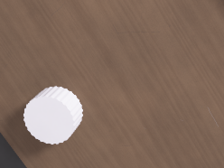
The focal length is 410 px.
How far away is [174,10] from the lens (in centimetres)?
28.8

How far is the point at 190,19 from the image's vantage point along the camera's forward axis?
28.7 cm

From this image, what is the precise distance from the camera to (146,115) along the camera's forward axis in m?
0.323

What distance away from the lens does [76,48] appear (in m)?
0.319

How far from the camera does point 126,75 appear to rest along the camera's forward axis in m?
0.316

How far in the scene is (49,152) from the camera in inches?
14.17

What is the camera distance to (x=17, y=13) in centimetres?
32.1

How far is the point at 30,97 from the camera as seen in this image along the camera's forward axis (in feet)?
1.132
